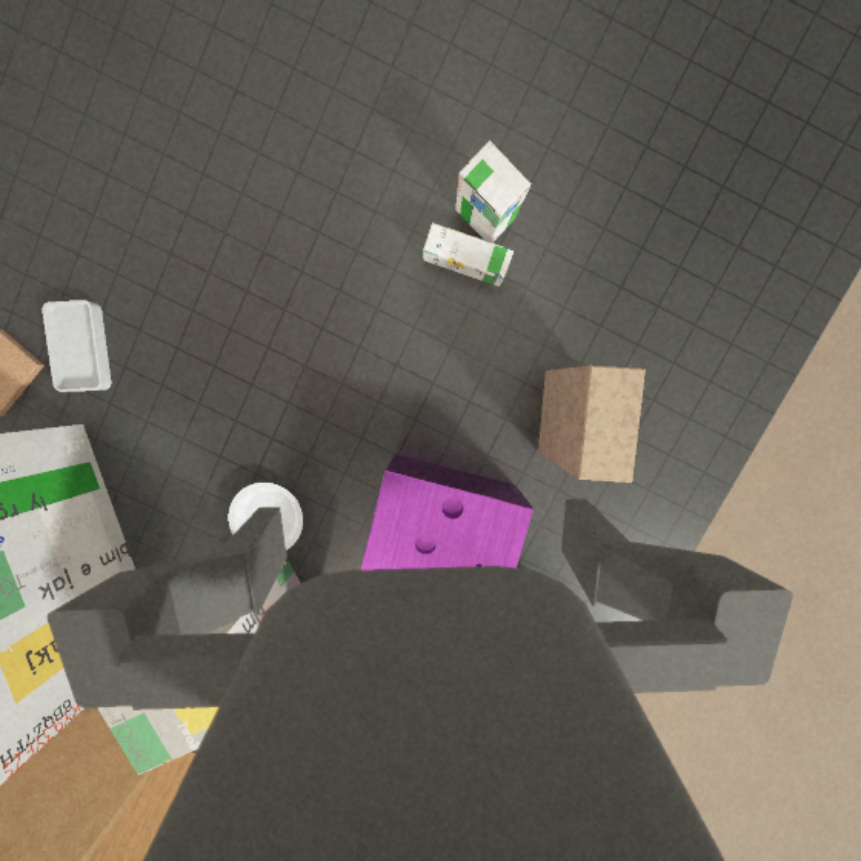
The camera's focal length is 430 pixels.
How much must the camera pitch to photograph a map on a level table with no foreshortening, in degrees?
6
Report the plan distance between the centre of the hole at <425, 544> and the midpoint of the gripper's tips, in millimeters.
57
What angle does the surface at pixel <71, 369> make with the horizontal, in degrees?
1
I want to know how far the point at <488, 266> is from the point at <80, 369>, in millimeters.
307
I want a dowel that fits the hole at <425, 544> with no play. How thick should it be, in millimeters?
13
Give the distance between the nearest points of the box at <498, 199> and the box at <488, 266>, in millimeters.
5
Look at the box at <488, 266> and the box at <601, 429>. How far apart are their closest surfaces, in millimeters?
69
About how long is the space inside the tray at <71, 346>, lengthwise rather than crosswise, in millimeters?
61
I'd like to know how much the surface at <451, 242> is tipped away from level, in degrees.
0
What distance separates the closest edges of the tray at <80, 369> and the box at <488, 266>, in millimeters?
239
